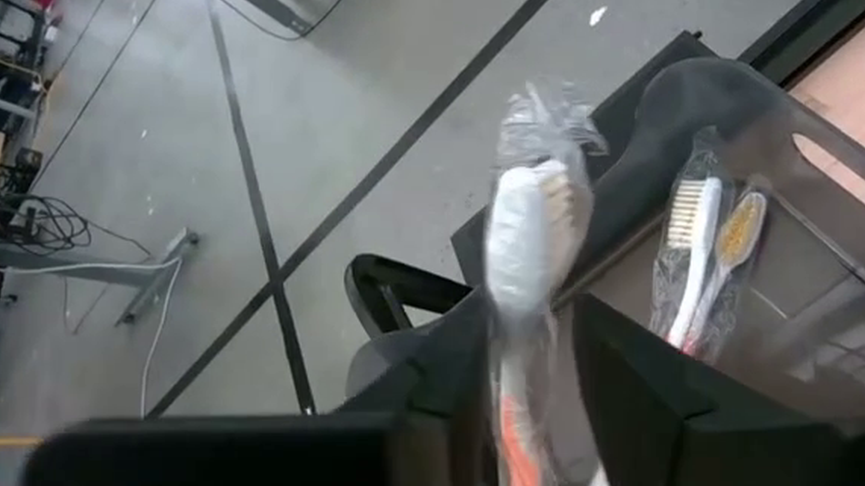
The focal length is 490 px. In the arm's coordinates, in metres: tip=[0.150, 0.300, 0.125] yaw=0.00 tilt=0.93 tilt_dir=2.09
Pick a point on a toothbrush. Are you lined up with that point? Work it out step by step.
Toothbrush: pixel (691, 230)
Spot straight below the gripper: (526, 311)
Offset right in the picture ≈ 0.022 m
Offset up in the picture ≈ 0.048 m
Picture right, in the arm's axes = (cos(yaw), sin(yaw)) = (cos(0.00), sin(0.00)) = (1.000, 0.000)
Picture up, in the arm's axes = (-sin(yaw), cos(yaw)) = (0.000, 1.000)
Move = offset right × picture right + offset up × picture up = 0.022 × (1.000, 0.000) + 0.048 × (0.000, 1.000) = (0.022, 0.048) m
Goal = tip + move = (0.150, 0.300) + (0.022, 0.048) = (0.172, 0.348) m
Distance to move = √(0.022² + 0.048²) = 0.053 m
Lined up (within 0.02 m)? 0.053 ≥ 0.02, so no
